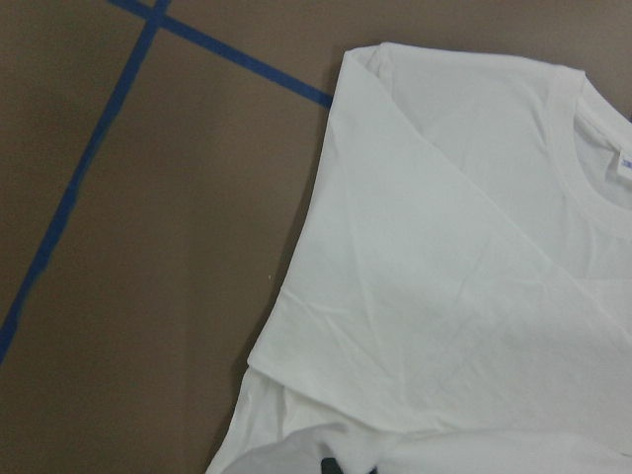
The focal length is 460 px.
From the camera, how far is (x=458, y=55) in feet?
1.24

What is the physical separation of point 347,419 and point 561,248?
226 millimetres

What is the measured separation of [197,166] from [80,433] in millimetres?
204

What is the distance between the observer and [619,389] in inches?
15.23

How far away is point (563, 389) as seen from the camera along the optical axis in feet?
1.24

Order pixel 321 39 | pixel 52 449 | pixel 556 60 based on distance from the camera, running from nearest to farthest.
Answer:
pixel 52 449 < pixel 321 39 < pixel 556 60

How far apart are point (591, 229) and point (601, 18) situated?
0.19m

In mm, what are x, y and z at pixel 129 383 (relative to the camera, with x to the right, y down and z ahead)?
(-132, 102, 324)

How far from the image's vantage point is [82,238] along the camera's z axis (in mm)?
323

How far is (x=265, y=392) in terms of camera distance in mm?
338

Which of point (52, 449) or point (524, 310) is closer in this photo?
point (52, 449)

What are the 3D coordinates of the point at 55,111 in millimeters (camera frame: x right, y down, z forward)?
(-184, -91, 324)

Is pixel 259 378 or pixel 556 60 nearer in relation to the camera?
pixel 259 378

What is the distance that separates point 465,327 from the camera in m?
0.36

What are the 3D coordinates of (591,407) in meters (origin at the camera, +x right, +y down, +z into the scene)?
(0.229, 0.140, 0.382)

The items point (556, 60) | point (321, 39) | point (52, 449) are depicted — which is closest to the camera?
point (52, 449)

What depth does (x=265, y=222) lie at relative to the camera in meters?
0.34

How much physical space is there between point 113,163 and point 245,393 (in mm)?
192

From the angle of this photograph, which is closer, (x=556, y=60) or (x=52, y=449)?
(x=52, y=449)

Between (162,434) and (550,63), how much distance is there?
0.43 metres

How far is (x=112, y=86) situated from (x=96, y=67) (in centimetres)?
1.7

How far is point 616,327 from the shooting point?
39.0 centimetres

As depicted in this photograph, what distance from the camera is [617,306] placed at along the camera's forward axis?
39.1 cm
